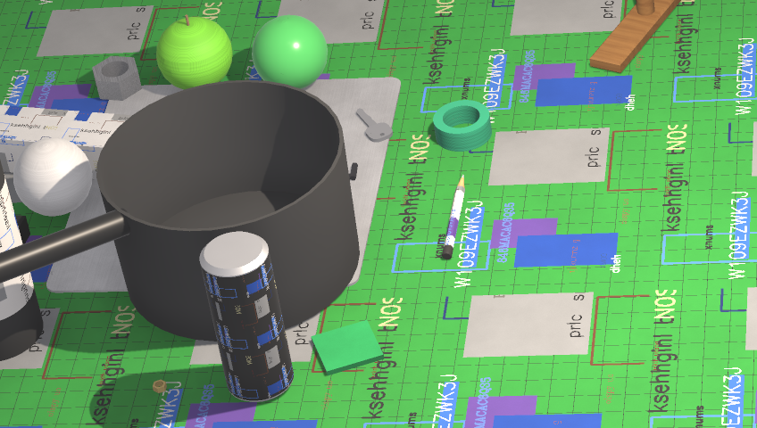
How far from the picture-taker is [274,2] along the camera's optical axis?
2805mm

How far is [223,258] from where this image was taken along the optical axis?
2291 mm

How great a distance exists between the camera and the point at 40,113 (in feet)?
8.670

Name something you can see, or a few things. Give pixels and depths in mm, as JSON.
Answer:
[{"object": "pot", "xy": [217, 183], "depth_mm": 2560}]

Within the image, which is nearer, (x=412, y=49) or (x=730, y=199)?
(x=730, y=199)

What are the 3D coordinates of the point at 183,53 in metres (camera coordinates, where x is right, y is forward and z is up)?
(-0.171, 2.663, 0.141)

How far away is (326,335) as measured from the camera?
2406 millimetres

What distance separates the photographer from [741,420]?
2269 millimetres

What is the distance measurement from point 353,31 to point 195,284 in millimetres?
440

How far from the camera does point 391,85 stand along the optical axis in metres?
2.670

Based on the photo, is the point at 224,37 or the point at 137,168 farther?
the point at 224,37

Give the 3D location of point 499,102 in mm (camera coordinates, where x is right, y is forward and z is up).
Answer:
(105, 2632, 97)

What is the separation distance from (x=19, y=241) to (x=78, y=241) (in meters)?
0.076

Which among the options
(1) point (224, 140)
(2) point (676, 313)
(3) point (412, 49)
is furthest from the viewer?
(3) point (412, 49)

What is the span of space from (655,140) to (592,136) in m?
0.055

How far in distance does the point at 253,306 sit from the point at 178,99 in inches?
10.69

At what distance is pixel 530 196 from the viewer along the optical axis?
99.21 inches

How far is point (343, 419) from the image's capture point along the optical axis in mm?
2331
